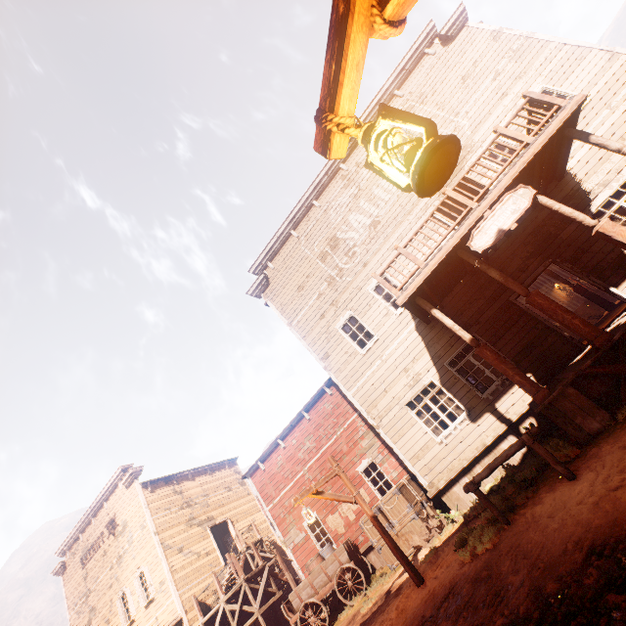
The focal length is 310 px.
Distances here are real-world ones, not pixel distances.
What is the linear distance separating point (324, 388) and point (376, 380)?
15.3 feet

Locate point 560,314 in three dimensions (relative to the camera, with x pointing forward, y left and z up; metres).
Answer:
(6.87, -5.44, -0.03)

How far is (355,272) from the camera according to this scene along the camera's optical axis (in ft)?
42.2

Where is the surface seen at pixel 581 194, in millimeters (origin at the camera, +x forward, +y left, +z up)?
(9398, -8062, 3568)

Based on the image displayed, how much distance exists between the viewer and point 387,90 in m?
13.5

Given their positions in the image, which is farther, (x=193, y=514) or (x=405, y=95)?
(x=193, y=514)

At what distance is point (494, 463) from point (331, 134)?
22.9ft

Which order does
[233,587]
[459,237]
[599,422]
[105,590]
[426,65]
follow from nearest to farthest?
[599,422] → [459,237] → [426,65] → [233,587] → [105,590]

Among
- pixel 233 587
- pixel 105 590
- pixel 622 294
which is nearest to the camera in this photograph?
pixel 622 294

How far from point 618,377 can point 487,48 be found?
12539mm

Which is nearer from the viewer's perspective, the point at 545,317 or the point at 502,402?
the point at 502,402

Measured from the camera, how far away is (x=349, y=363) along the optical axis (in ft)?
40.1

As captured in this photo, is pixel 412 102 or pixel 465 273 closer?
pixel 465 273

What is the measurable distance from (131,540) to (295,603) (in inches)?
475

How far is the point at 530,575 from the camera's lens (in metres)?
3.98

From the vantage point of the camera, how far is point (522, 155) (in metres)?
7.41

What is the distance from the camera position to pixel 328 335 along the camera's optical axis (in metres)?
13.0

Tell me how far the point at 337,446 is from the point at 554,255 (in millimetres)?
11490

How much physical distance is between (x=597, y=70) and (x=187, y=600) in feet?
90.6

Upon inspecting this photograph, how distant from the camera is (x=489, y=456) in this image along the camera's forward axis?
9438 millimetres

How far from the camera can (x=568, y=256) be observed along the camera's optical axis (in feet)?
30.4

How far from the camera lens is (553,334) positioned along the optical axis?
9117 mm

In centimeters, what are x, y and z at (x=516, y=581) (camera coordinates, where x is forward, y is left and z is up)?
(414, -270, -355)
